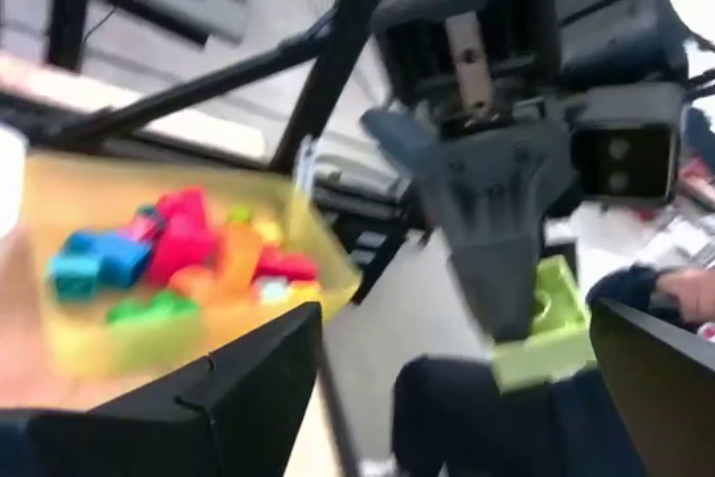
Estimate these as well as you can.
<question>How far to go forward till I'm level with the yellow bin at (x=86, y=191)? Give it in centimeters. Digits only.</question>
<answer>29.5</answer>
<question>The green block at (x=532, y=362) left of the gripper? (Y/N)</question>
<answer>N.</answer>
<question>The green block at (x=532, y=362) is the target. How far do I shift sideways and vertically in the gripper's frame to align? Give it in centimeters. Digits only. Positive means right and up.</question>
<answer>2.4, -2.4</answer>
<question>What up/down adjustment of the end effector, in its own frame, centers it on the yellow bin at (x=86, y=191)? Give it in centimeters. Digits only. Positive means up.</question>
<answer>-3.6</answer>
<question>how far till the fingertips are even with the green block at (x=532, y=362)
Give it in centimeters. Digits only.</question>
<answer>1.4</answer>
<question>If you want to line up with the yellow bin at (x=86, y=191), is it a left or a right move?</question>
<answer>left</answer>
